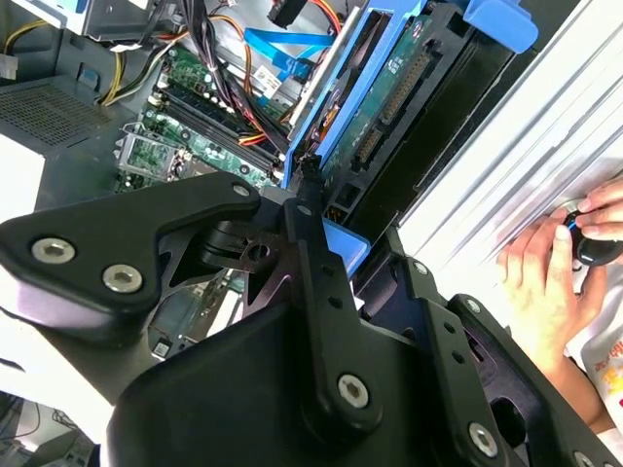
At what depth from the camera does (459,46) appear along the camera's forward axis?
4.35 inches

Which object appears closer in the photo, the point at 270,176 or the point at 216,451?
the point at 216,451

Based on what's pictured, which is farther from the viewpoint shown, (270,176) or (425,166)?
(270,176)

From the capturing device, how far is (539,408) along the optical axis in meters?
0.09

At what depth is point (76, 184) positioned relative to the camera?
0.38m

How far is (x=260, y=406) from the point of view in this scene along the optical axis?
0.06 metres

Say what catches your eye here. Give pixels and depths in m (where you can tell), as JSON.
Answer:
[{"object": "cables", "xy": [219, 87]}, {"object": "table", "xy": [526, 156], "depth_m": 0.417}, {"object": "motherboard", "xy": [185, 136], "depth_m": 0.431}, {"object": "disk", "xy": [384, 102], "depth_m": 0.123}]

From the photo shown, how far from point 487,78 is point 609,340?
65.6 centimetres

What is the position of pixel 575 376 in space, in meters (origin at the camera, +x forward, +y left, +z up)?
(0.523, -0.364, -0.198)

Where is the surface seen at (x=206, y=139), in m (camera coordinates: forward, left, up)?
(0.430, 0.115, 0.103)

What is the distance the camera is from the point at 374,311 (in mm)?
133

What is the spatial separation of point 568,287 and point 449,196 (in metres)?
0.16

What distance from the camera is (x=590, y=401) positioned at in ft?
1.84

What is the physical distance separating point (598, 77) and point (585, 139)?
6.2 centimetres

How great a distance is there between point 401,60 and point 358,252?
0.06 m

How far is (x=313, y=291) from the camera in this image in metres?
0.08

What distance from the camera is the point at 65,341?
62mm

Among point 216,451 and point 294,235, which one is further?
point 294,235
